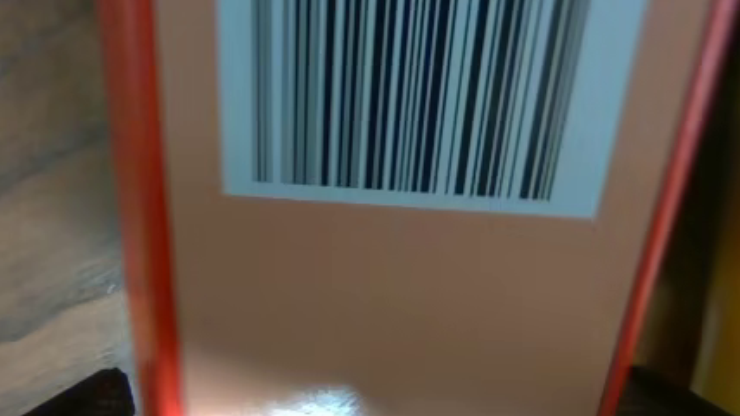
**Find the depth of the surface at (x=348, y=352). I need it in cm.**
about 6.9 cm

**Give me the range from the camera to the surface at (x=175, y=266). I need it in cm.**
about 6.5 cm

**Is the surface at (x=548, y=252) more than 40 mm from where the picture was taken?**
yes

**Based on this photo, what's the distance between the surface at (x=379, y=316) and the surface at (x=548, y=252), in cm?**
about 2.1 cm

